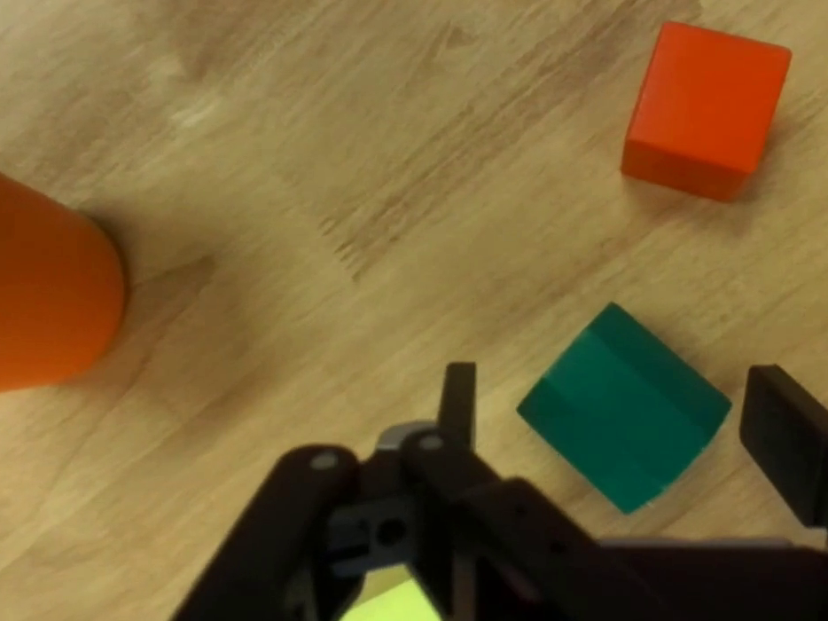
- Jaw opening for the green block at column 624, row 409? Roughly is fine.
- Around 4 centimetres, I'd say.
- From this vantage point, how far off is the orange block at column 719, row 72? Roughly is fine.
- Looks like 16 centimetres.
